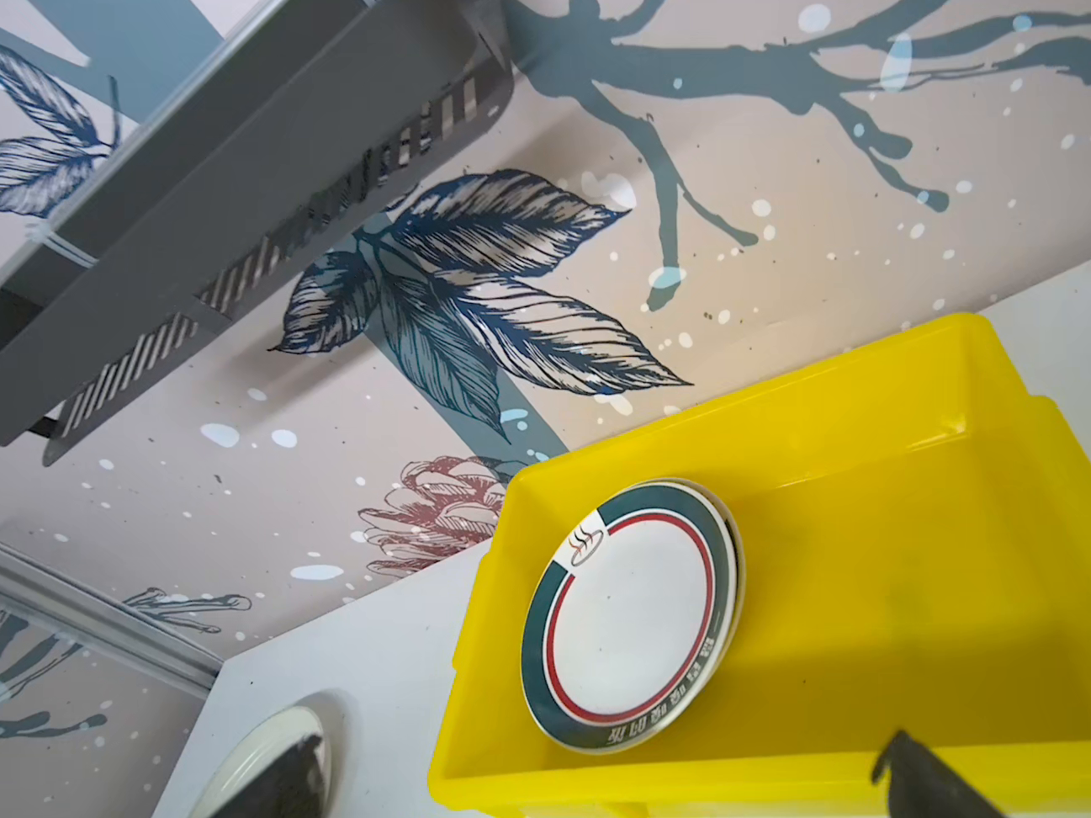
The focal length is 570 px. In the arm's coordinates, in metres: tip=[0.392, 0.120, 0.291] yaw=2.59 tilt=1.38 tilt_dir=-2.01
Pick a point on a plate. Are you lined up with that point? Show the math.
Plate: pixel (634, 603)
Spot straight below the gripper: below the picture
Offset right in the picture ≈ -0.100 m
Offset up in the picture ≈ 0.201 m
Picture right, in the arm's axes = (cos(yaw), sin(yaw)) = (cos(2.59), sin(2.59)) = (-0.852, 0.524)
Picture up, in the arm's axes = (-sin(yaw), cos(yaw)) = (-0.524, -0.852)
Move = offset right × picture right + offset up × picture up = -0.100 × (-0.852, 0.524) + 0.201 × (-0.524, -0.852) = (-0.020, -0.224) m
Goal = tip + move = (0.392, 0.120) + (-0.020, -0.224) = (0.372, -0.104) m
Distance to move = √((-0.020)² + (-0.224)²) = 0.225 m
Lined up (within 0.02 m)? 0.225 ≥ 0.02, so no
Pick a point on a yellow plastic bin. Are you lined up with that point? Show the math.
Yellow plastic bin: pixel (942, 603)
Spot straight below the gripper: below the picture
Offset right in the picture ≈ 0.079 m
Offset up in the picture ≈ 0.163 m
Picture right, in the arm's axes = (cos(yaw), sin(yaw)) = (cos(2.59), sin(2.59)) = (-0.852, 0.524)
Picture up, in the arm's axes = (-sin(yaw), cos(yaw)) = (-0.524, -0.852)
Move = offset right × picture right + offset up × picture up = 0.079 × (-0.852, 0.524) + 0.163 × (-0.524, -0.852) = (-0.153, -0.097) m
Goal = tip + move = (0.392, 0.120) + (-0.153, -0.097) = (0.239, 0.023) m
Distance to move = √((-0.153)² + (-0.097)²) = 0.181 m
Lined up (within 0.02 m)? 0.181 ≥ 0.02, so no
